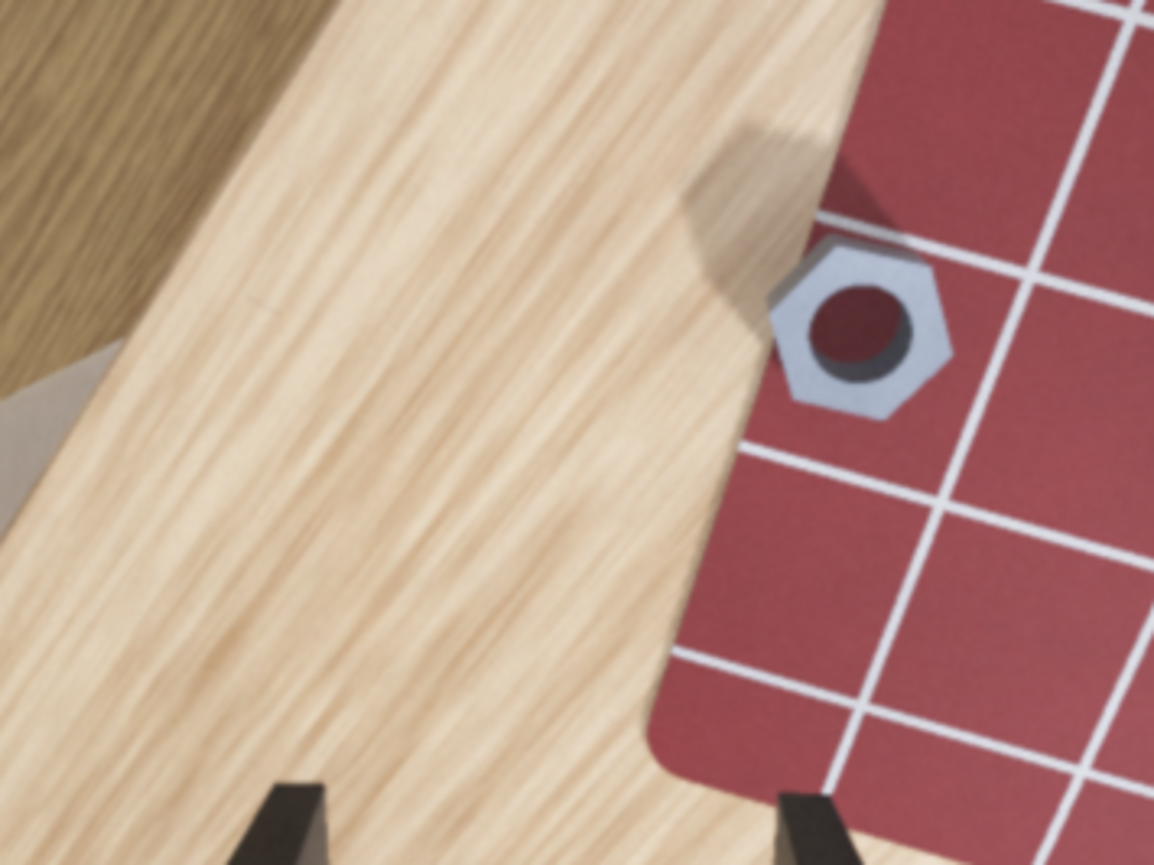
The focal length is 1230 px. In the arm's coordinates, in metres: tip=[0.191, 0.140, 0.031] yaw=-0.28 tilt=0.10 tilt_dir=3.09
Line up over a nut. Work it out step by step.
Nut: at (879, 372)
Where the gripper would land: (613, 514)
Error right in the picture ≈ 0.054 m
Error up in the picture ≈ 0.040 m
Picture right, in the arm's axes = (cos(yaw), sin(yaw)) = (cos(-0.28), sin(-0.28)) = (0.961, -0.276)
Picture up, in the arm's axes = (-sin(yaw), cos(yaw)) = (0.276, 0.961)
Move = error right × picture right + error up × picture up = 0.054 × (0.961, -0.276) + 0.040 × (0.276, 0.961) = (0.063, 0.024) m
New position = tip + move = (0.191, 0.140) + (0.063, 0.024) = (0.254, 0.164) m
Length of the move = √(0.063² + 0.024²) = 0.067 m
Lined up already (within 0.02 m)? 0.067 ≥ 0.02, so no
